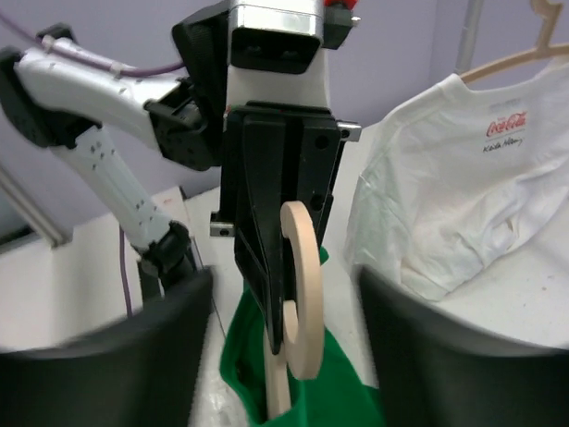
How far away from the viewer does pixel <83, 331> sit? approx. 668 millimeters
I need the actual distance from pixel <375, 72> to pixel <329, 150>, not the on-screen one. approx. 832 millimeters
How far is pixel <161, 340> located from pixel <410, 306>? approx. 67 millimeters
Order pixel <410, 306> and pixel <375, 72> by distance to the camera: which is closest? pixel <410, 306>
Am I right that pixel <161, 340> is closer to the camera than pixel <329, 150>, or not? Return a boolean. true
Camera distance of pixel <220, 28>? approx. 195 millimeters
Is the gap between the camera and pixel <263, 252> smaller than 430 millimeters? Return a boolean. true
